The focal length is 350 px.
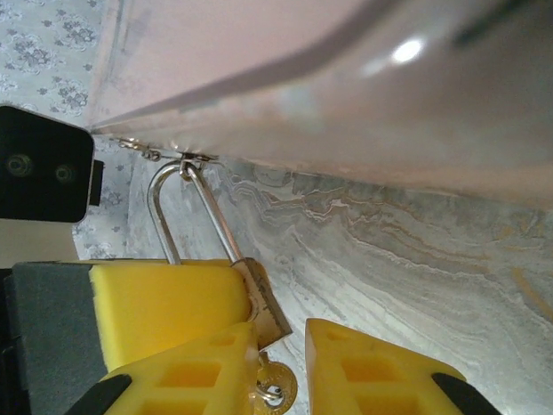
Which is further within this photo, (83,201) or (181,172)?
(83,201)

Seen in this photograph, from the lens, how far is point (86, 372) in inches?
3.37

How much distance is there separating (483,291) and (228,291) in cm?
7.7

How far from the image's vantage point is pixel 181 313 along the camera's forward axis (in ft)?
0.29

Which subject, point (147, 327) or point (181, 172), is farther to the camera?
point (181, 172)

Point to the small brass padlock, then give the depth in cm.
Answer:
(260, 304), 9.8 cm

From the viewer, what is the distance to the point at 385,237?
0.14 m

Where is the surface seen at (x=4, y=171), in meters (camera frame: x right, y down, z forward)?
(-0.097, -0.013, 0.122)

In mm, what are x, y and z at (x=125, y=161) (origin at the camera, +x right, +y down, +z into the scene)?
(-285, -87, 654)

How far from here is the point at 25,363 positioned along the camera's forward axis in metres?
0.10

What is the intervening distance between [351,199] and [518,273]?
71 mm

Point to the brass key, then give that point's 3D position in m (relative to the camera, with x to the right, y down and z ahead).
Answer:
(275, 384), at (0.000, 0.048, 0.093)

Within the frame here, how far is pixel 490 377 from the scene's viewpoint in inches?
4.04

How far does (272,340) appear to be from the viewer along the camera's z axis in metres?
0.10

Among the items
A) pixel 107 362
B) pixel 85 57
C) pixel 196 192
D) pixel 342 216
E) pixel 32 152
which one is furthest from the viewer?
pixel 85 57

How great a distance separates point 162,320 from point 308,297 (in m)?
0.10

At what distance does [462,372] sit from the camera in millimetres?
110

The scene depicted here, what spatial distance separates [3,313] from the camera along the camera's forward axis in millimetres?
106

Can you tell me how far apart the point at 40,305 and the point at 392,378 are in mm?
92
